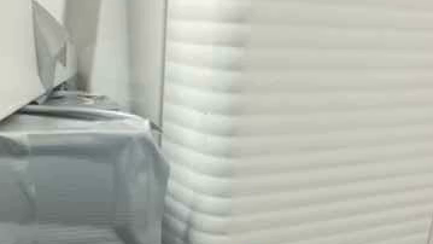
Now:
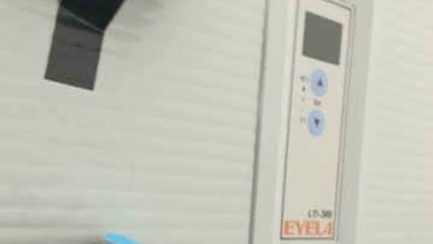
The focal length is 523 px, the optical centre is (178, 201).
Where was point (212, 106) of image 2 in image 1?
out of view
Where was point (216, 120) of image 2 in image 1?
out of view
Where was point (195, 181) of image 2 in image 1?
out of view
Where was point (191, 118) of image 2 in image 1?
out of view
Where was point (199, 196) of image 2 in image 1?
out of view
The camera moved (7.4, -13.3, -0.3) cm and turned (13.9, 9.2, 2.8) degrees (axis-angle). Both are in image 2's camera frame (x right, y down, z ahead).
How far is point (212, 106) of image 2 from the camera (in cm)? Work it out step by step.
Match in image 1: out of view, so can't triangulate
Estimated depth ≈ 14.8 cm
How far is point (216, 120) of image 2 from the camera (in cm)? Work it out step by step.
Match in image 1: out of view, so can't triangulate
Estimated depth ≈ 14.9 cm
